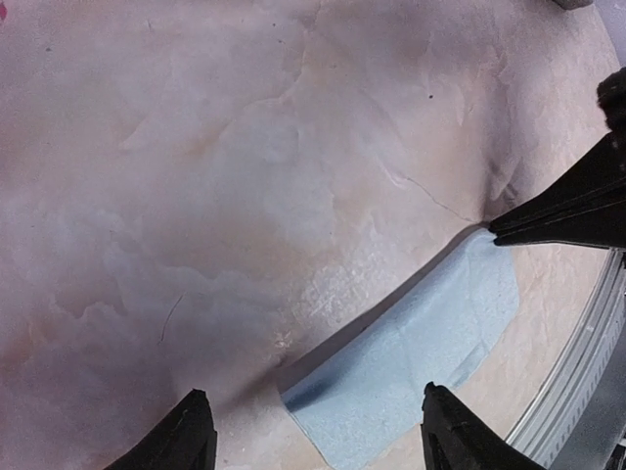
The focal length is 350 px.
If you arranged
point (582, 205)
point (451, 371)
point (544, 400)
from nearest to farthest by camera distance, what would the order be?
point (582, 205) → point (451, 371) → point (544, 400)

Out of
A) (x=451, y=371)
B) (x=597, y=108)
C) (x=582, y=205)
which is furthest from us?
(x=597, y=108)

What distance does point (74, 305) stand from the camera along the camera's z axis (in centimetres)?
8.9

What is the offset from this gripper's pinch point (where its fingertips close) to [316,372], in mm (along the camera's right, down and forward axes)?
(0, 1, 30)

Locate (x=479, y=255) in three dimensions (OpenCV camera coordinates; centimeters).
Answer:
(8.3, 1.0, 16.0)

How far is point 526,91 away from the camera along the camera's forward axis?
0.183m

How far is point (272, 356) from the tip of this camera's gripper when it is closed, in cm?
2.9

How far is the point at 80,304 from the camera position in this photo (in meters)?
0.089

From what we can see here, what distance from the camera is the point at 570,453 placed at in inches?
10.12

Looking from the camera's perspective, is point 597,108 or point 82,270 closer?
point 82,270

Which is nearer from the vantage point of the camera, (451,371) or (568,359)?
(451,371)

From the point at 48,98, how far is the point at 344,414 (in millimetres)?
161

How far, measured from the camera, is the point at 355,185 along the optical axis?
0.129m

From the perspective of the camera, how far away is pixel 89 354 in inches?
3.56

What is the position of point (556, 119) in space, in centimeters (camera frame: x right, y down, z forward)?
(17.7, -8.5, 20.0)

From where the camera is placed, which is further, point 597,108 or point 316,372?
point 597,108

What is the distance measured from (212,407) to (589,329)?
319 mm

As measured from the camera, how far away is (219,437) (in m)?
0.109

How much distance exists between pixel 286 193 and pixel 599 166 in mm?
126

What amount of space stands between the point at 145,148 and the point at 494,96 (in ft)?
0.580

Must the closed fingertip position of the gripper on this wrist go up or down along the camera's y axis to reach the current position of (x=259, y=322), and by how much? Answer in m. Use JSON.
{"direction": "up", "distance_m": 0.021}

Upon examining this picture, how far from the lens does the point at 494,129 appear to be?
0.165 meters

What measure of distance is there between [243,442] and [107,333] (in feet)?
0.209

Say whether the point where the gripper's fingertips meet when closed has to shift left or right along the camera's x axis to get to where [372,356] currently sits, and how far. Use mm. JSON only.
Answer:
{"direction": "right", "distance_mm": 22}

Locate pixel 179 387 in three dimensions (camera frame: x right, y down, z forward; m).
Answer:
(-0.045, 0.051, 0.103)

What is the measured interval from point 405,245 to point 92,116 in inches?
4.96

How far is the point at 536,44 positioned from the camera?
19.4 cm
